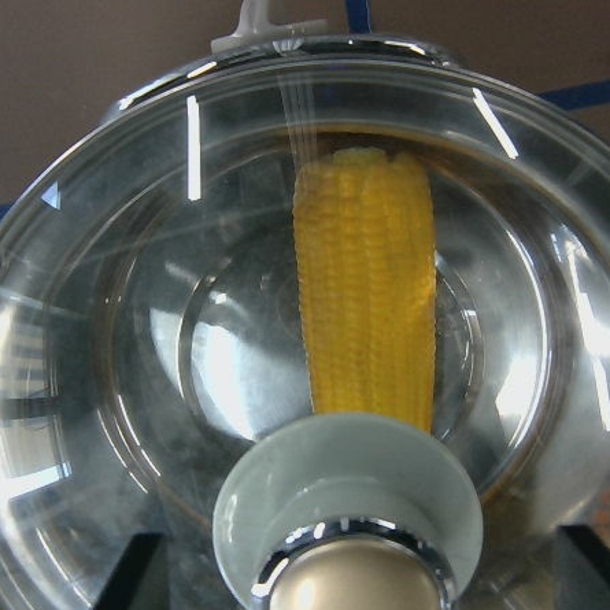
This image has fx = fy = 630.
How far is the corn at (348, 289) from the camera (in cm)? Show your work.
Actual size ≈ 4.9 cm
Opposite edges: (299, 289), (435, 289)
Size in pixels = 435 − 299 = 136 px
Distance = focal length × actual size / size in pixels = 630 × 4.9 / 136 = 22.7 cm
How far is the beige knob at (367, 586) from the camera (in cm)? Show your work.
Actual size ≈ 3.6 cm
Opposite edges: (274, 586), (436, 586)
Size in pixels = 436 − 274 = 162 px
Distance = focal length × actual size / size in pixels = 630 × 3.6 / 162 = 14.0 cm
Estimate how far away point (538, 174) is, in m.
0.178
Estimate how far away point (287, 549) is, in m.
0.142
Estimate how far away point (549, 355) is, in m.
0.252
